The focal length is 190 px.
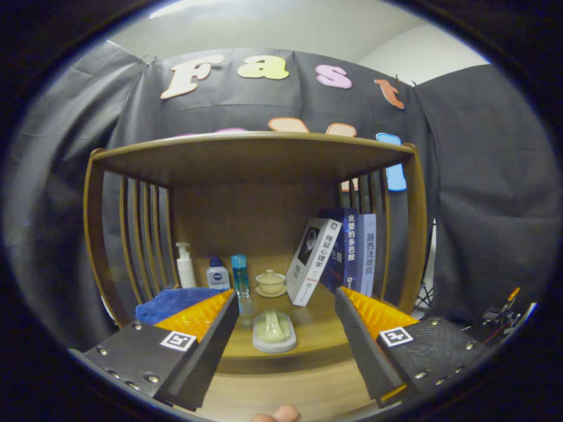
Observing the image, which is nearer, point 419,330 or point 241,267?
point 419,330

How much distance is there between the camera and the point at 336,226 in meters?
0.425

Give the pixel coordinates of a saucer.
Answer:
(271,294)

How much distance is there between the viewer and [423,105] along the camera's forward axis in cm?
81.1

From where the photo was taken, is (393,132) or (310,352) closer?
(310,352)

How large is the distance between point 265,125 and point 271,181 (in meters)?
0.244

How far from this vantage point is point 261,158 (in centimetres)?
32.8

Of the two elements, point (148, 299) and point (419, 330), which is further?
point (148, 299)

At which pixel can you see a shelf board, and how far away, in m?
(253,153), 0.301 m

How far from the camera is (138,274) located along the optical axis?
31.1cm

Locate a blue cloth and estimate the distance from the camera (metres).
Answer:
(171, 302), 0.315 metres

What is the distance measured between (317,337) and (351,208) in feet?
1.072

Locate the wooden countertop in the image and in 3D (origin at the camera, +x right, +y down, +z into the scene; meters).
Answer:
[318, 334], at (0.069, 0.270, 0.289)

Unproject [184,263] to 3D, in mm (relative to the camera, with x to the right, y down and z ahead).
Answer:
(-270, 163, 464)

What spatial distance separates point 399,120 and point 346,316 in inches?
41.85

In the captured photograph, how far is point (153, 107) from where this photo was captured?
0.529 meters

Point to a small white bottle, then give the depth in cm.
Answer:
[217, 274], 48.0 cm

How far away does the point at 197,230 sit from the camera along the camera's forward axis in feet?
1.801

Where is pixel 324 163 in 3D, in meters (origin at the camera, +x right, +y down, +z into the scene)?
(0.086, -0.111, 0.373)

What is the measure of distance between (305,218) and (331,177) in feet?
0.546

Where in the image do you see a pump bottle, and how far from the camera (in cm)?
[185, 265], 46.4 cm

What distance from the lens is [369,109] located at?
698 mm

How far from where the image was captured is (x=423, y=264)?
256mm
